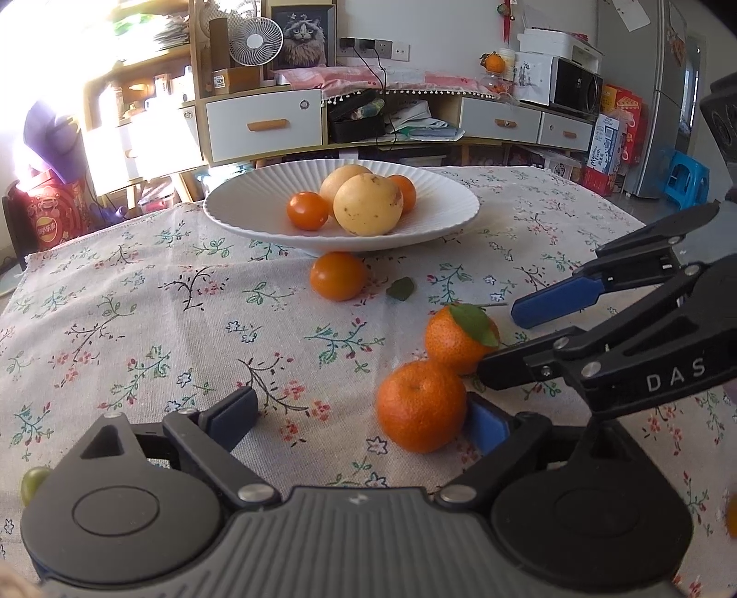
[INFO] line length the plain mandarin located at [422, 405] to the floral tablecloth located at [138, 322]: 18.5 cm.
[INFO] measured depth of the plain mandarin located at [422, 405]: 12.4 cm.
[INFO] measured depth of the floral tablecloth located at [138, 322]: 19.4 cm.
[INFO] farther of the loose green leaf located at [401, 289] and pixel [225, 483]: The loose green leaf located at [401, 289].
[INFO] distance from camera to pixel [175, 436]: 7.7 cm.
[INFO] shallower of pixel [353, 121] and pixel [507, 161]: Pixel [353, 121].
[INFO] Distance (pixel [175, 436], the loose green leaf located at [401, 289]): 17.4 cm.
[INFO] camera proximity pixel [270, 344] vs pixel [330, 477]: Pixel [330, 477].
